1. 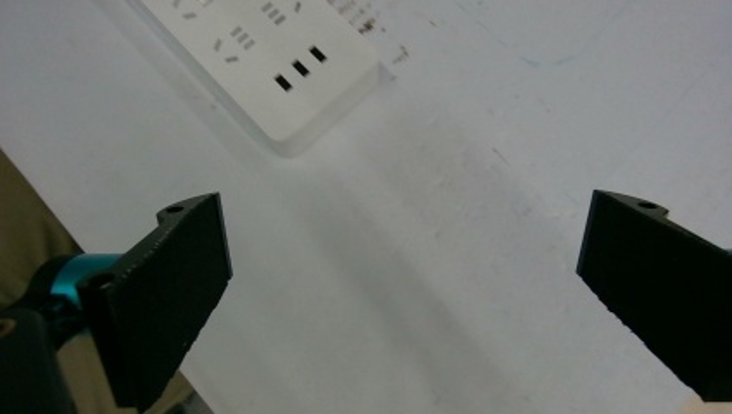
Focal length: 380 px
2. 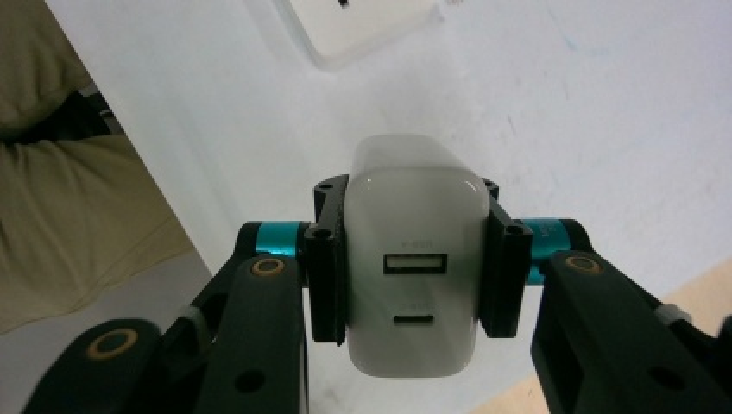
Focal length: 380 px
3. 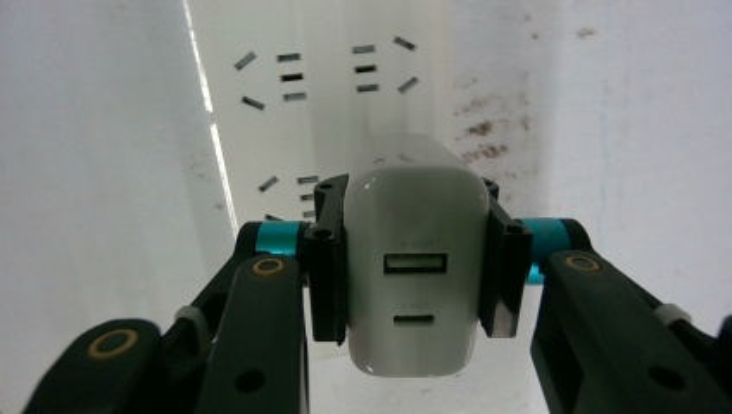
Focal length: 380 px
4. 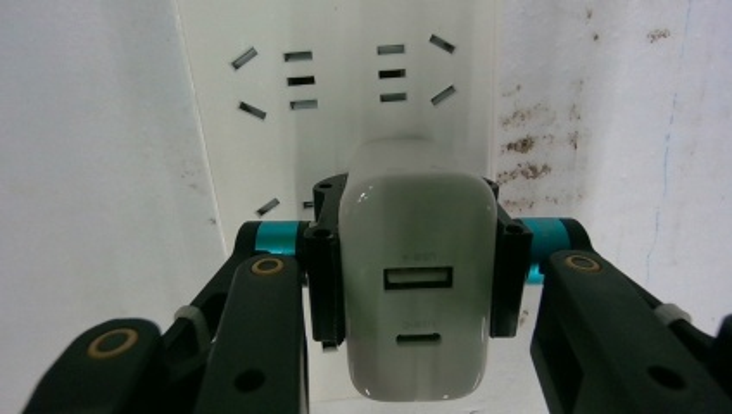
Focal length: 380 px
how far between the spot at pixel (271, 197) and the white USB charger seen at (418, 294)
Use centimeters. 5.6 cm
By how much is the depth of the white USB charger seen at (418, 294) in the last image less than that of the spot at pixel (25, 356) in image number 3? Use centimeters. 9.4 cm
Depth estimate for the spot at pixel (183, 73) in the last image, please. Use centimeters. 12.6 cm
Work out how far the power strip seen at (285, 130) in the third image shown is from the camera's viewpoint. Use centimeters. 13.1 cm
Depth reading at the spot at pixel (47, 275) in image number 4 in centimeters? 14.4 cm
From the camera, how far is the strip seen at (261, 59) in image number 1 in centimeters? 22.9 cm
